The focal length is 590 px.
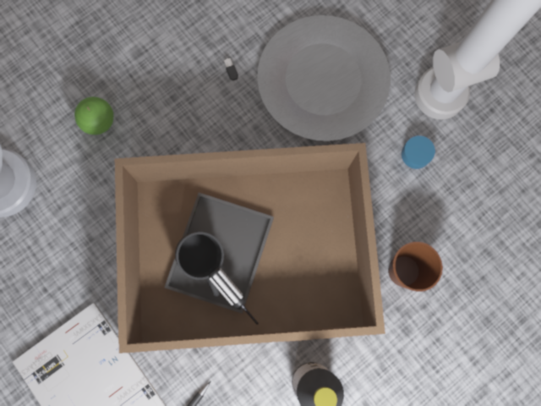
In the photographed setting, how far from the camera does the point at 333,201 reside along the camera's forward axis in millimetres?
1042

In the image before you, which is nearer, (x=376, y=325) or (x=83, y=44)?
(x=376, y=325)

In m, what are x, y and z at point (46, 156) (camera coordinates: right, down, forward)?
(-0.400, -0.084, 1.050)

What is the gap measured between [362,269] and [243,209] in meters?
0.228

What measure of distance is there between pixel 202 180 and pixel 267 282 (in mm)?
213

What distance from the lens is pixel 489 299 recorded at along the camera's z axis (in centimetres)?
101.8

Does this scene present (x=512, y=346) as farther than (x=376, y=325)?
Yes

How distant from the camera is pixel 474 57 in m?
0.871

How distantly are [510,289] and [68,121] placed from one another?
841 millimetres

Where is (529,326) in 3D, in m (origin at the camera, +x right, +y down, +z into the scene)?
(0.446, 0.213, 1.010)

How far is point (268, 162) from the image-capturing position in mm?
974

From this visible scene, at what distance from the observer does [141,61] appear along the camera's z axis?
1.088 meters

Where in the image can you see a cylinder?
(418, 152)

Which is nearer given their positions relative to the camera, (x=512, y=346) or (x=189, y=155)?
(x=189, y=155)

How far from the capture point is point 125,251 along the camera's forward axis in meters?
0.908

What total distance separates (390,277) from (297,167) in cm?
24.6

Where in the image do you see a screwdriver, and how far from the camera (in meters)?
(228, 290), 0.919 meters

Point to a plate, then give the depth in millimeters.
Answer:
(324, 78), 1085 millimeters

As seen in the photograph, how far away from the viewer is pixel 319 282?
1.015 meters

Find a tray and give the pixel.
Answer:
(237, 242)

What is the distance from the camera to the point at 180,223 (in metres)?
1.029
